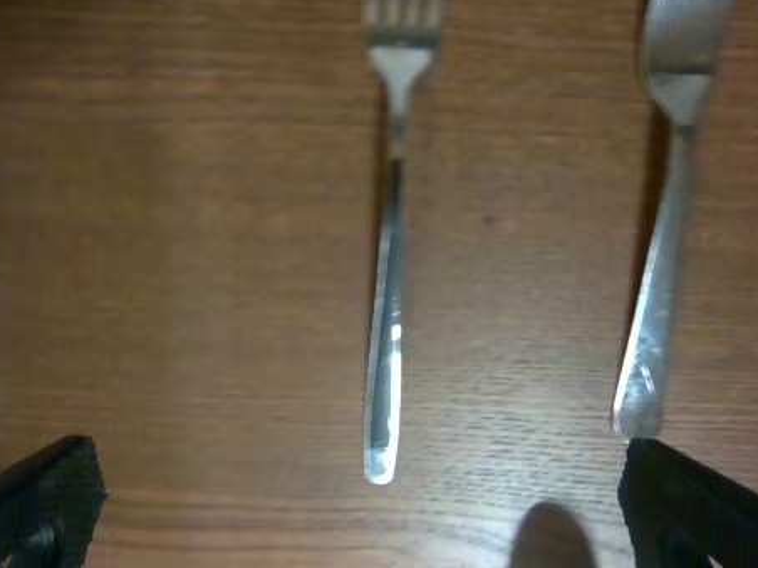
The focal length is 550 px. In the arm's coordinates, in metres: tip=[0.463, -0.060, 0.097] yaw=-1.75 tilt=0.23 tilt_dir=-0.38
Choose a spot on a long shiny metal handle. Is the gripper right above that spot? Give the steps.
Long shiny metal handle: at (641, 382)
Where the gripper would land: (344, 301)
Gap right in the image: about 0.114 m
Gap up in the image: about -0.033 m
Image right, in the arm's axes = (cos(yaw), sin(yaw)) = (cos(-1.75), sin(-1.75)) = (-0.178, -0.984)
Image up, in the arm's axes = (-sin(yaw), cos(yaw)) = (0.984, -0.178)
Move = gap right * image right + gap up * image up = 0.114 * (-0.178, -0.984) + (-0.033) * (0.984, -0.178) = (-0.053, -0.106) m
New position = tip + move = (0.463, -0.060) + (-0.053, -0.106) = (0.410, -0.166) m
Length of the move = sqrt((-0.053)^2 + (-0.106)^2) = 0.119 m
Lined up (within 0.02 m)? 0.119 >= 0.02, so no
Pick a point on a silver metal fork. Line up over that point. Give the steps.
Silver metal fork: at (690, 5)
Where the gripper would land: (344, 301)
Gap right in the image: about 0.113 m
Gap up in the image: about 0.101 m
Image right, in the arm's axes = (cos(yaw), sin(yaw)) = (cos(-1.75), sin(-1.75)) = (-0.178, -0.984)
Image up, in the arm's axes = (-sin(yaw), cos(yaw)) = (0.984, -0.178)
Move = gap right * image right + gap up * image up = 0.113 * (-0.178, -0.984) + 0.101 * (0.984, -0.178) = (0.079, -0.129) m
New position = tip + move = (0.463, -0.060) + (0.079, -0.129) = (0.542, -0.189) m
Length of the move = sqrt(0.079^2 + (-0.129)^2) = 0.151 m
Already lined up (within 0.02 m)? 0.151 >= 0.02, so no
